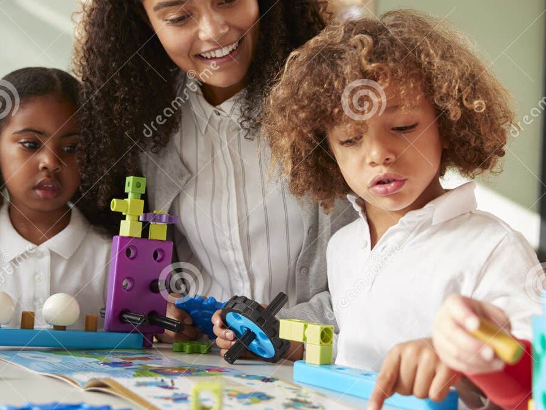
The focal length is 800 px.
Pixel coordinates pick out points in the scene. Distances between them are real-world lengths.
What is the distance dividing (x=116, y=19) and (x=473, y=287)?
865 millimetres

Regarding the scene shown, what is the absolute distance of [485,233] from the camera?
107cm

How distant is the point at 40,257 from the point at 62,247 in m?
0.05

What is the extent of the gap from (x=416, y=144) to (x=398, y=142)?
32mm

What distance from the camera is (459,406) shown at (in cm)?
85

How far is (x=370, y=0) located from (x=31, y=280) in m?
1.97

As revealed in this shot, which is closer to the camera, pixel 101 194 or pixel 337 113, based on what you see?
pixel 337 113

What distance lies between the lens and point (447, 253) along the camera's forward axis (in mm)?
1084

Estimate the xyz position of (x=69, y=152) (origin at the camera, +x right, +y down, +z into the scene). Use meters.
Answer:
(-0.41, -0.10, 1.60)

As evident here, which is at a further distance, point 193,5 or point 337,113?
point 193,5

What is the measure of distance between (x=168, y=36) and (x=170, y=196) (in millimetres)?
297

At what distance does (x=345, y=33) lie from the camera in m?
1.20

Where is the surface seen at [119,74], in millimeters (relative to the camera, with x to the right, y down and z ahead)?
(-294, -250, 1538)

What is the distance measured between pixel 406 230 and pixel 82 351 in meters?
0.50

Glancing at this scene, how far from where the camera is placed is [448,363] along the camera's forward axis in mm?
670

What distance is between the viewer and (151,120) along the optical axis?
1.53 metres

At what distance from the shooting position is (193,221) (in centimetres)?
150

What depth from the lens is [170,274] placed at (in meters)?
1.47

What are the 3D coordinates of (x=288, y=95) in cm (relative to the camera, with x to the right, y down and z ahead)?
(2, -17, 122)

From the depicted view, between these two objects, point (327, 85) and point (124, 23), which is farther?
point (124, 23)

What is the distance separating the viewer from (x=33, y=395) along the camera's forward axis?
829mm
